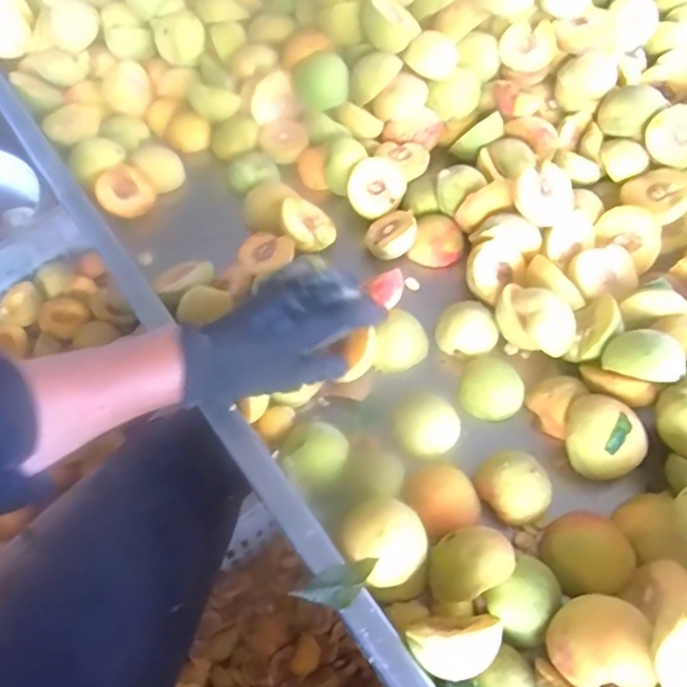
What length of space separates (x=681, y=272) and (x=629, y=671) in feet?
1.189

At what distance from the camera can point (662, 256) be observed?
0.582 meters

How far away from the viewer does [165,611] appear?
472 millimetres

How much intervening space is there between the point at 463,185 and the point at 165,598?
469mm

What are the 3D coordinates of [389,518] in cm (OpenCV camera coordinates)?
(3.0, 11.5, 38.7)

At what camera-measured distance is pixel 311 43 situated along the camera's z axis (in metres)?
0.659

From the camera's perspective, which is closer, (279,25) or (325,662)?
(325,662)

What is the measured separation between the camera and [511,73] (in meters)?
0.701

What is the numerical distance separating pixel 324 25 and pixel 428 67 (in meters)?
0.123

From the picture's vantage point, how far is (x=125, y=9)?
714mm

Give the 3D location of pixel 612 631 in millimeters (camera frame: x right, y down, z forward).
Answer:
(158, 169, 345)

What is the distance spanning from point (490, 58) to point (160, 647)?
69.2cm

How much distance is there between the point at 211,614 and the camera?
2.048 ft

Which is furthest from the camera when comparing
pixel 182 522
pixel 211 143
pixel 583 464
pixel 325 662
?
pixel 211 143

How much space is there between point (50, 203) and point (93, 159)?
0.238m

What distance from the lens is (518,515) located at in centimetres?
43.4

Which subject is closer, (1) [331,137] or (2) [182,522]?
(2) [182,522]

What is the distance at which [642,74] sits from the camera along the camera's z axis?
2.386 feet

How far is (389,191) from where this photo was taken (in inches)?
23.72

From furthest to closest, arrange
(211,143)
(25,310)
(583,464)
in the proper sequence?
(25,310) → (211,143) → (583,464)

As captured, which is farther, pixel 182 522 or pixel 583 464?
pixel 182 522

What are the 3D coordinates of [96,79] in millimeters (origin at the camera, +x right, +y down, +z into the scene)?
(-302, -323, 722)

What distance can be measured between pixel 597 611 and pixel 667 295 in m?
0.276
